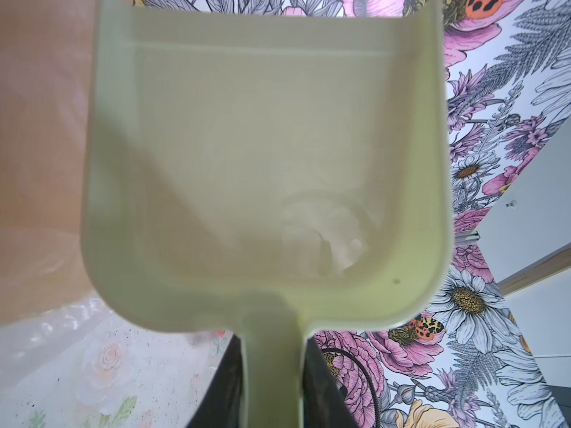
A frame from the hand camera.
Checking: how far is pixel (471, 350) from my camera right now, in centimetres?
84.2 centimetres
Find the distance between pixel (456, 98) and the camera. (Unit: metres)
0.467 metres
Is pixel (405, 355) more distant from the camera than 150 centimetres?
no
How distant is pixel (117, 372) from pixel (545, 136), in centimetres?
100.5 centimetres
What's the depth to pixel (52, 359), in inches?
12.2 inches
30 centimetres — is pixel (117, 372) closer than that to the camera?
no
